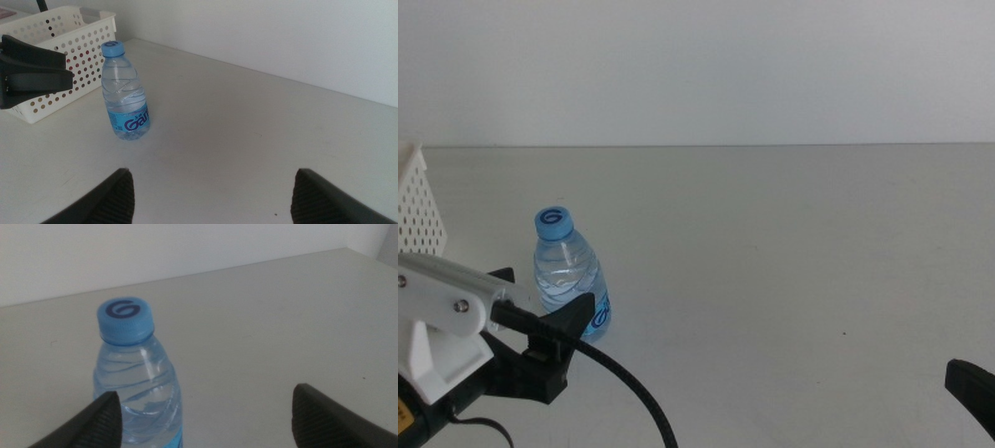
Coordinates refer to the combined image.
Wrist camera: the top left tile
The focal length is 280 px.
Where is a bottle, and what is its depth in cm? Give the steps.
Location: (124, 93)
Edge pixels: (112, 41), (134, 139)
Apparent span = sqrt((134 - 112)^2 + (139 - 41)^2) = 100 px
Actual span: about 16.5 cm
Depth = focal length * actual span / apparent span = 280 * 16.5 / 100 = 46.2 cm
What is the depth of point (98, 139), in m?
0.494
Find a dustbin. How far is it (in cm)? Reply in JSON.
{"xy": [68, 43], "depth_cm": 53.3}
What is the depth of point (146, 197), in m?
0.382
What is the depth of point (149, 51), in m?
0.815
